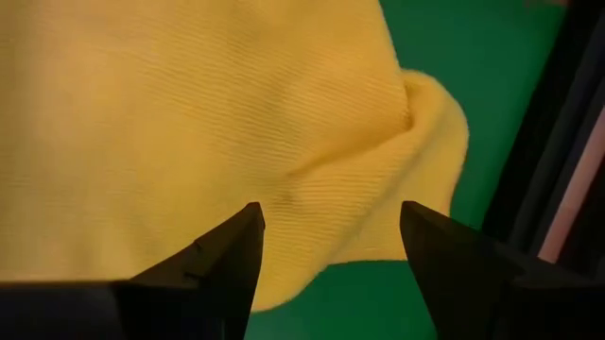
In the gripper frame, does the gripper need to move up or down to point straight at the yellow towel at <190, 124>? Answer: up
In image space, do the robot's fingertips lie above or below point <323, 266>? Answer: above
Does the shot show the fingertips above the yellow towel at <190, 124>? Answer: no
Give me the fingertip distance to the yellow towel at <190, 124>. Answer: about 69 millimeters
